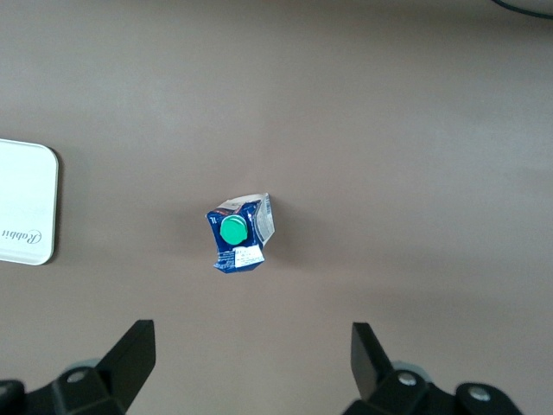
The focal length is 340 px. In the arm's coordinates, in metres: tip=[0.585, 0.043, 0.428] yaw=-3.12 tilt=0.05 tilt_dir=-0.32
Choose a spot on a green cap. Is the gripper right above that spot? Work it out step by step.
Green cap: at (233, 231)
Going straight down, the gripper lands at: (282, 219)
Error right in the image ≈ -0.054 m
Error up in the image ≈ 0.009 m, after correcting for the viewing angle (in raw pixels, the point is below the landing spot)
Image right, in the arm's axes = (cos(yaw), sin(yaw)) = (cos(-3.12), sin(-3.12)) = (-1.000, -0.022)
Image up, in the arm's axes = (-sin(yaw), cos(yaw)) = (0.022, -1.000)
Move = error right × image right + error up × image up = -0.054 × (-1.000, -0.022) + 0.009 × (0.022, -1.000) = (0.054, -0.008) m
Goal = tip + move = (0.585, 0.043) + (0.054, -0.008) = (0.639, 0.035) m
Distance to move = √(0.054² + (-0.008)²) = 0.055 m
Lined up (within 0.02 m)? 0.055 ≥ 0.02, so no
